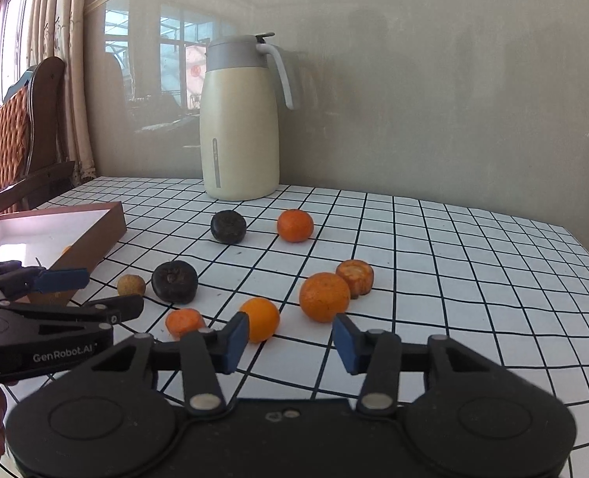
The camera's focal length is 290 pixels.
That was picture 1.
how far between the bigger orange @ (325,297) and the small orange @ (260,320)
~5.0 cm
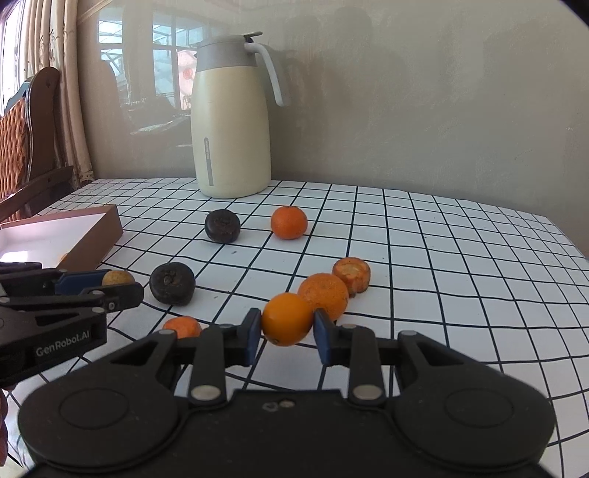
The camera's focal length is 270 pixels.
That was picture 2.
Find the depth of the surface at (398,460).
~3.6 cm
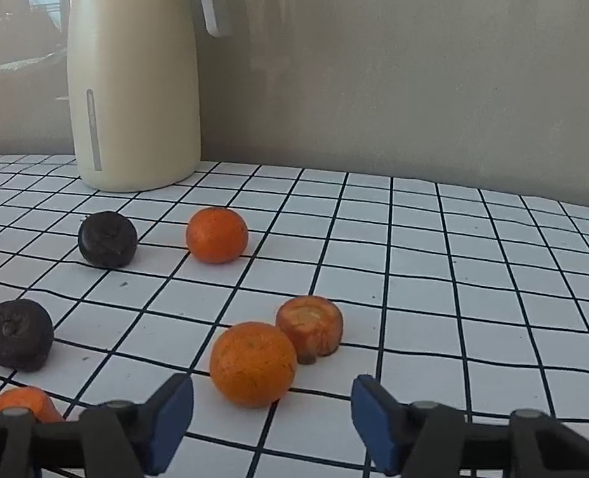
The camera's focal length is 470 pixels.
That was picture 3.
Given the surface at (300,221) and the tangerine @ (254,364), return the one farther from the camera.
the surface at (300,221)
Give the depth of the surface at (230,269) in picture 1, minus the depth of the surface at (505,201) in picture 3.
-15.8 cm
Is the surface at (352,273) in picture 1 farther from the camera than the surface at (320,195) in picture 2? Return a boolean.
false
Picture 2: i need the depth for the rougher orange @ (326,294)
~19.5 cm
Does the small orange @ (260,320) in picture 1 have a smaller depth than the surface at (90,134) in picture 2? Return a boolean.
true
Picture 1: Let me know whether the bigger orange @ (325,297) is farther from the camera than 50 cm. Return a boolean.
false
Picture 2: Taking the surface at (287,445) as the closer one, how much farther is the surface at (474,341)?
~13.5 cm
